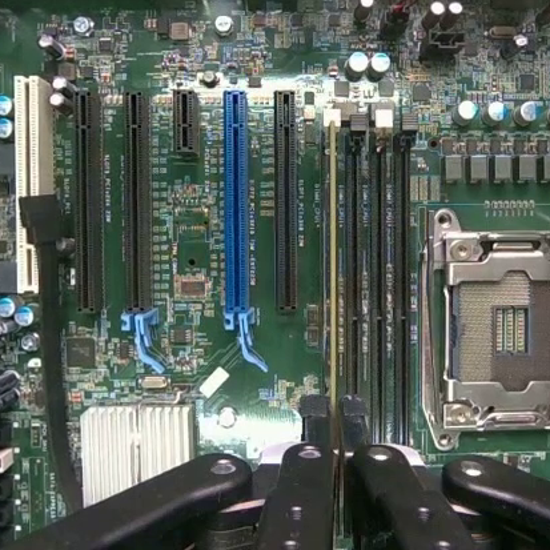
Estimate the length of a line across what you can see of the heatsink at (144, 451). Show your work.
Actual span ≈ 4.6 cm
Edge pixels: (81, 456), (194, 448)
Apparent span = sqrt((194 - 81)^2 + (456 - 448)^2) = 113 px
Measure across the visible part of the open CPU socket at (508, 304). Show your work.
Actual span ≈ 8.5 cm
Edge pixels: (507, 232), (511, 429)
Apparent span = sqrt((511 - 507)^2 + (429 - 232)^2) = 197 px
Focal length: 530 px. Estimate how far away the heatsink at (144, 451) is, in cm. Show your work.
Depth = focal length * actual span / apparent span = 530 * 4.6 / 113 = 21.6 cm
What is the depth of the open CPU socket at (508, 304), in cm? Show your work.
Depth = focal length * actual span / apparent span = 530 * 8.5 / 197 = 22.9 cm
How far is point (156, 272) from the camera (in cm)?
22.4
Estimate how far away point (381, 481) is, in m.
0.098
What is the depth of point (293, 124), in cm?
21.9
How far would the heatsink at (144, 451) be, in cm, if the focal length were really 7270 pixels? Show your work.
Depth = focal length * actual span / apparent span = 7270 * 4.6 / 113 = 295.9 cm
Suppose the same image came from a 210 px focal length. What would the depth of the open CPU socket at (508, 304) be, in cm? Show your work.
Depth = focal length * actual span / apparent span = 210 * 8.5 / 197 = 9.1 cm
